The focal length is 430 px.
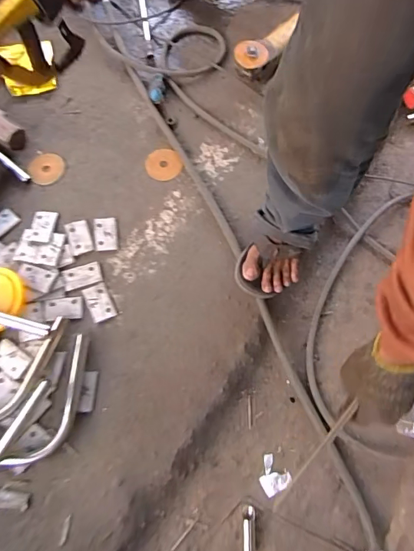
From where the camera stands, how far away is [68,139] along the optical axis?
0.928 m

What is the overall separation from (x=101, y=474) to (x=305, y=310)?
1.532 ft

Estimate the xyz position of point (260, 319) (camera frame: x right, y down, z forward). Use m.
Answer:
(0.102, 0.083, 0.829)

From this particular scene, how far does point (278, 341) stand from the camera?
0.815m

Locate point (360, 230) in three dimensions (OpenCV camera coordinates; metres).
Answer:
(0.327, -0.097, 0.907)

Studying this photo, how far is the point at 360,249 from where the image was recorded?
2.959 feet

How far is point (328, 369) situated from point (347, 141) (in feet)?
1.629

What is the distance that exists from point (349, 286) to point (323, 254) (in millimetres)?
84

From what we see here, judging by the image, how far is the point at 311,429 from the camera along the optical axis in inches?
31.29

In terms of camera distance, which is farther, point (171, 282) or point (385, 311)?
point (171, 282)

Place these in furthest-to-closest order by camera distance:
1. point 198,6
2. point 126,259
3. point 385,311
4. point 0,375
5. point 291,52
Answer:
1. point 198,6
2. point 126,259
3. point 0,375
4. point 291,52
5. point 385,311

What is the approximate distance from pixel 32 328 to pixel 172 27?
30.24 inches

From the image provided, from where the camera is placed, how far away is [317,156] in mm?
496

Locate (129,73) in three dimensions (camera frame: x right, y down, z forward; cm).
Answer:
(-17.4, -45.8, 96.5)

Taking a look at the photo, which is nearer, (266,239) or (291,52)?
(291,52)

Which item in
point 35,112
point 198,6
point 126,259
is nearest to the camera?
point 126,259

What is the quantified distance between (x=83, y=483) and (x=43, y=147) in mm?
657

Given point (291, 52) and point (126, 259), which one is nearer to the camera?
point (291, 52)

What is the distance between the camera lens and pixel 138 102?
948 millimetres

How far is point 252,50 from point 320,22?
19.57 inches

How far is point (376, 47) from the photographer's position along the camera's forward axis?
1.244 ft

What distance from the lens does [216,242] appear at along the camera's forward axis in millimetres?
850

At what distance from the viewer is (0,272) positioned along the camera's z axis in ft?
2.615
